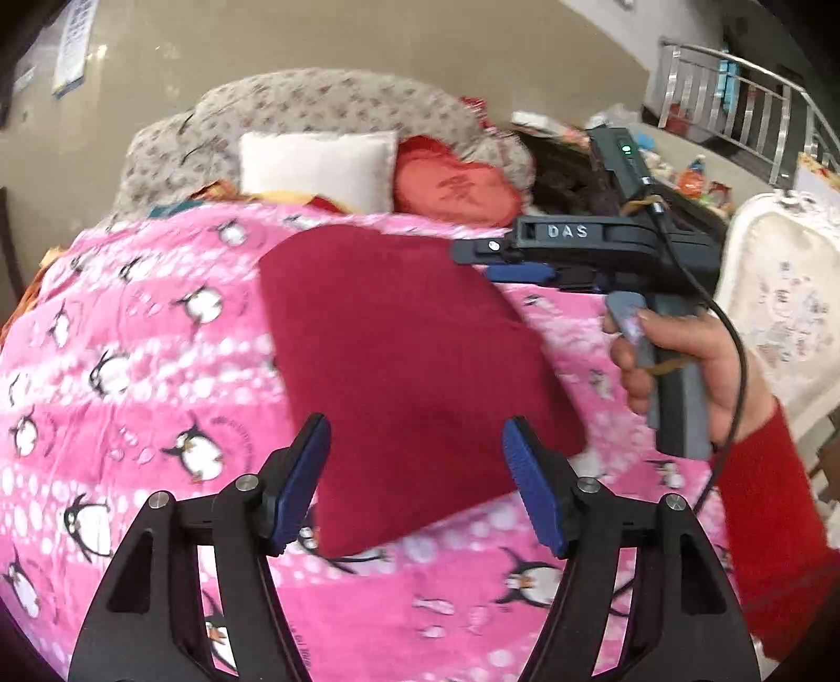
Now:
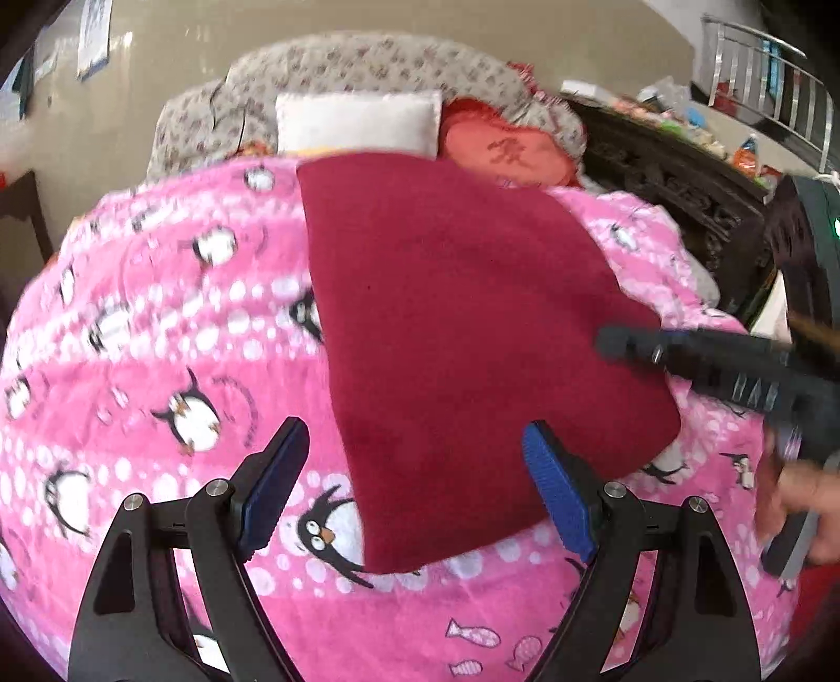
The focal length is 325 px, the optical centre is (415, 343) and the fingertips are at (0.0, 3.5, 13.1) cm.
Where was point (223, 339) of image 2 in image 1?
[218, 387]
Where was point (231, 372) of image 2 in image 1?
[227, 414]
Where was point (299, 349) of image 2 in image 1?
[282, 395]
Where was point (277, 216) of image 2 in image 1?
[254, 275]
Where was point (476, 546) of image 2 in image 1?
[429, 539]
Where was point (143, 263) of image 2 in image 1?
[138, 316]
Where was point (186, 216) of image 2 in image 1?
[171, 271]
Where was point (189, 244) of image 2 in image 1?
[179, 301]
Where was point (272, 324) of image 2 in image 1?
[258, 375]
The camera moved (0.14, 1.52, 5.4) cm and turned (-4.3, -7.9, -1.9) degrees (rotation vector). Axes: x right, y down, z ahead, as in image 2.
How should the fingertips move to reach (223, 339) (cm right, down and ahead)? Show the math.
Match in image 1: (218, 387)
Lens distortion: too large to triangulate
Depth ≈ 18.4 cm
Right of the camera ≈ -12.4 cm
Down from the camera ≈ -0.2 cm
From the fingertips = (right, down, depth) − fingertips = (-12.4, -0.2, 18.4) − (0.0, 3.5, 13.1) = (-12.4, -3.7, 5.3) cm
If I closed now, would that point be between the fingertips? no
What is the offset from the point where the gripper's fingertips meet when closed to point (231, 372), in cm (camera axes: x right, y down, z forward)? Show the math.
Match in image 1: (227, 414)
Lens distortion: too large to triangulate
Depth ≈ 17.6 cm
Right of the camera ≈ -11.3 cm
Down from the camera ≈ 1.8 cm
From the fingertips = (right, down, depth) − fingertips = (-11.3, 1.8, 17.6) − (0.0, 3.5, 13.1) = (-11.3, -1.7, 4.5) cm
If I closed now, would that point be between the fingertips? no
